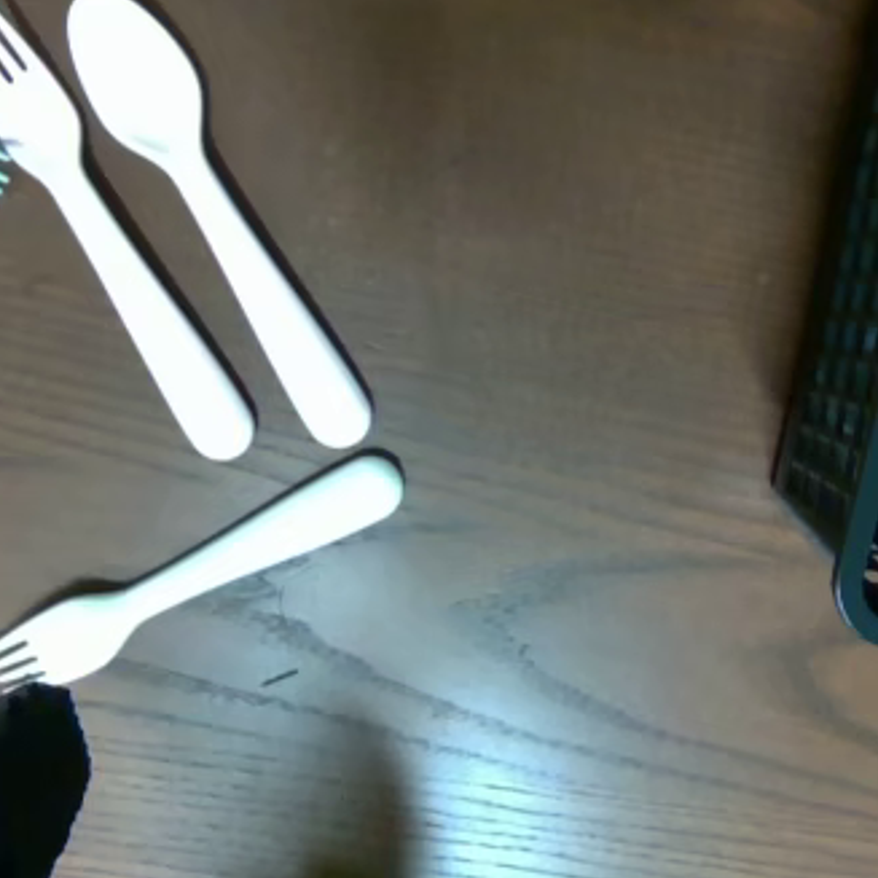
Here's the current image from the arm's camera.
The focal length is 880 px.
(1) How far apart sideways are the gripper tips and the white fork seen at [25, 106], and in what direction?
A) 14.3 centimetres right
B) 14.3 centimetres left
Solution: B
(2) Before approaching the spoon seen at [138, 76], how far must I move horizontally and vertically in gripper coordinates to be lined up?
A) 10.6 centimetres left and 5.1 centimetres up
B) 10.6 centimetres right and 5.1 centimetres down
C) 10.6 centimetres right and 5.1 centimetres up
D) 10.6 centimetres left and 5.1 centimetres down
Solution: A
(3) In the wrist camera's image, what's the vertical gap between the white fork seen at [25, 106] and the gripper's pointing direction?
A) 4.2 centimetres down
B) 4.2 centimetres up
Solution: B
